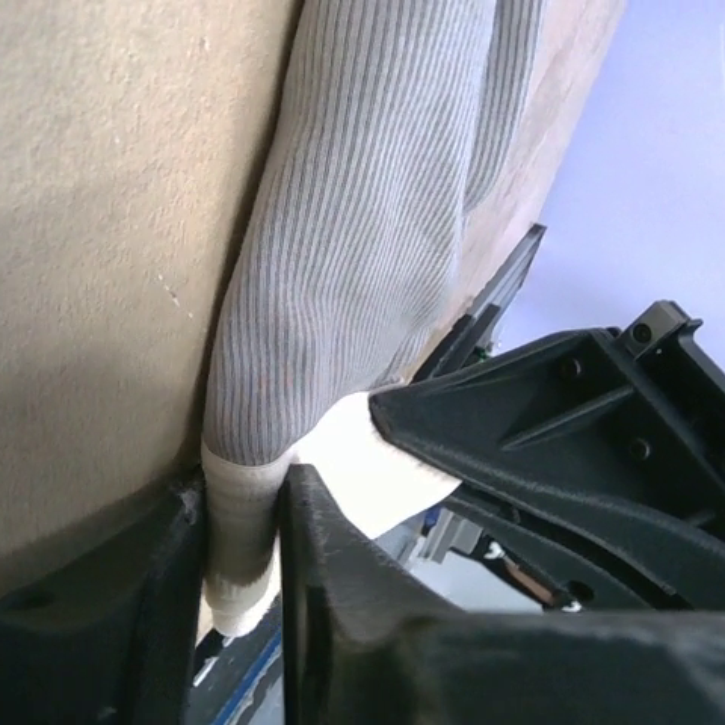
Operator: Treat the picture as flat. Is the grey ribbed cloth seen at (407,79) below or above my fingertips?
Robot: Above.
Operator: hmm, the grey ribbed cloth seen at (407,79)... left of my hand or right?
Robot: Right.
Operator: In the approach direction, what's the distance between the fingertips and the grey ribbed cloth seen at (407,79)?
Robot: 1.3in.
